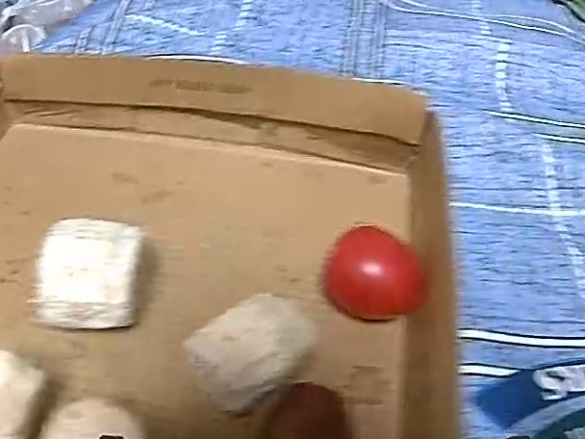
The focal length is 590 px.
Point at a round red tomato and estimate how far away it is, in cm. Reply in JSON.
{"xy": [374, 274], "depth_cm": 18.5}
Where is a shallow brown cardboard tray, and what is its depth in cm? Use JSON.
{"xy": [214, 91], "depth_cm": 23.8}
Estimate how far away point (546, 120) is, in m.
0.295
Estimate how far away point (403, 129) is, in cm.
23.8
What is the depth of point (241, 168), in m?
0.246
